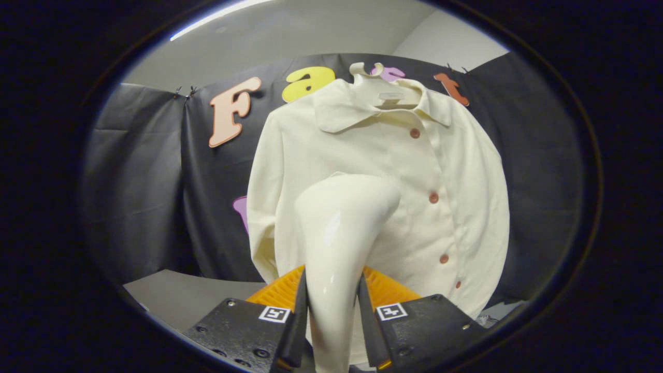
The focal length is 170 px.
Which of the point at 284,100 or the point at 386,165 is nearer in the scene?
the point at 386,165

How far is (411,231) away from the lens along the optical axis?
0.177m

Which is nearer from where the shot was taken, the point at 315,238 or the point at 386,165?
the point at 315,238

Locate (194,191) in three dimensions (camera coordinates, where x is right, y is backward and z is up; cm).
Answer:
(-55.0, -49.8, 0.6)

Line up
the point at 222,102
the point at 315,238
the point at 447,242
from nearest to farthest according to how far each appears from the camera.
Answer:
the point at 315,238, the point at 447,242, the point at 222,102

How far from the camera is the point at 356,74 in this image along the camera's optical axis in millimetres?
238

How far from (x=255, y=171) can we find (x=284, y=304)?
17.3 centimetres

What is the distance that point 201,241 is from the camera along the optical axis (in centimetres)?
47.8

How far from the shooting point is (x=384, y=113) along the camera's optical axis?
0.189 metres

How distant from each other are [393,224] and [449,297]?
0.165 m

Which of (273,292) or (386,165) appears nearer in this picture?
(273,292)

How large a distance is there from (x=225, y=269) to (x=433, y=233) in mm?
704

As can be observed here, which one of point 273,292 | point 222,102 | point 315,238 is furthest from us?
point 222,102

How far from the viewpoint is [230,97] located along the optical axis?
513 mm

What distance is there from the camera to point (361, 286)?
9.7 cm

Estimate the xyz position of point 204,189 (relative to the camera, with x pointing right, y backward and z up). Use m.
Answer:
(-0.498, -0.514, 0.017)

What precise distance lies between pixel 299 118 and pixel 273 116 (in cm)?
4.7

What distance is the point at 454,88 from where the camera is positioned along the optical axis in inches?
21.97

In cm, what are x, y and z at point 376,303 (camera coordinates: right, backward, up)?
(2.3, -7.4, -7.1)

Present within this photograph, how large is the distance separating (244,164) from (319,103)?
0.432 m

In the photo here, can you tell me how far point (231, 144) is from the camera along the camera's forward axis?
1.702ft

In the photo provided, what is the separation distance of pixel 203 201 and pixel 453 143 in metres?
0.764

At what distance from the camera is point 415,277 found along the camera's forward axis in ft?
0.542
